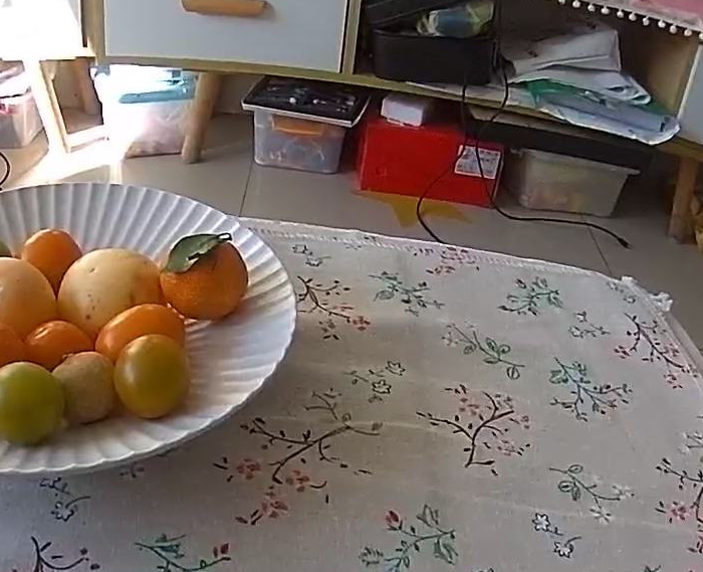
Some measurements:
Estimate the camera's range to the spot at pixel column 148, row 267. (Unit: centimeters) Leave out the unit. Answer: 32
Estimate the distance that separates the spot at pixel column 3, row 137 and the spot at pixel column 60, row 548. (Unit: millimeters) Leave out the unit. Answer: 1136
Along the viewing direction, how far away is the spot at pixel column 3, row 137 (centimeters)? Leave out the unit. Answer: 120
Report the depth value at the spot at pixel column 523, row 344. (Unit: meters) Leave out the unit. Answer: 0.39
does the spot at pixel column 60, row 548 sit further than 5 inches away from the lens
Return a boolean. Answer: True
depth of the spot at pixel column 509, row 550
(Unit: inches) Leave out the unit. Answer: 11
